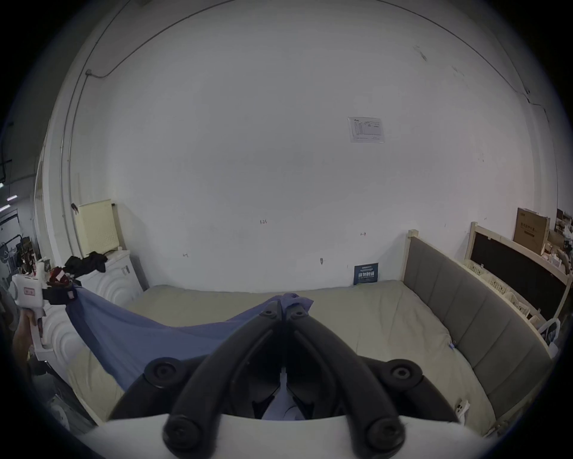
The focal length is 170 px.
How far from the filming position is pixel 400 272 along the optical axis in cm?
101.4

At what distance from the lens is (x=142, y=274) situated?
120.4 cm

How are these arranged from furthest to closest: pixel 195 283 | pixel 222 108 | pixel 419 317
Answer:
pixel 195 283 → pixel 222 108 → pixel 419 317

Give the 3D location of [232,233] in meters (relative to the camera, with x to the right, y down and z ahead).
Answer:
(-0.343, 0.023, 1.029)

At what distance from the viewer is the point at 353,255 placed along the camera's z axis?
101.5cm

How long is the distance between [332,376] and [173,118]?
4.634 ft

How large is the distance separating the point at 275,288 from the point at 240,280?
247 mm

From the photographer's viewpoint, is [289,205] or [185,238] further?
[185,238]

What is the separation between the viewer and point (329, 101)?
2.586 feet

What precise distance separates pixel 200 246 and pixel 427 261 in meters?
1.40

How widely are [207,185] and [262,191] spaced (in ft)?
1.17

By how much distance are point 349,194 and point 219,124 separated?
2.943ft

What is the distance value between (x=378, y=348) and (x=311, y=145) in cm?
105.2

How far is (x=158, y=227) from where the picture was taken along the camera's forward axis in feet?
3.49

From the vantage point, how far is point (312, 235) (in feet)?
3.28

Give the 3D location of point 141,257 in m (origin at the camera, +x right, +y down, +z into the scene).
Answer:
(-1.323, 0.253, 1.159)

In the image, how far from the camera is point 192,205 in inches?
39.43

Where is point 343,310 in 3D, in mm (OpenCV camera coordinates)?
(301, 429, 811)

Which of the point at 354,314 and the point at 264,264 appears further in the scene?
the point at 264,264

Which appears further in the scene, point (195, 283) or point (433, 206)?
point (195, 283)

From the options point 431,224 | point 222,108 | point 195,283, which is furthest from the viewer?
point 195,283

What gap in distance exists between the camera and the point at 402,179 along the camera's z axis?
86.7 cm

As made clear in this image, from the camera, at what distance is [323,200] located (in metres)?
0.94
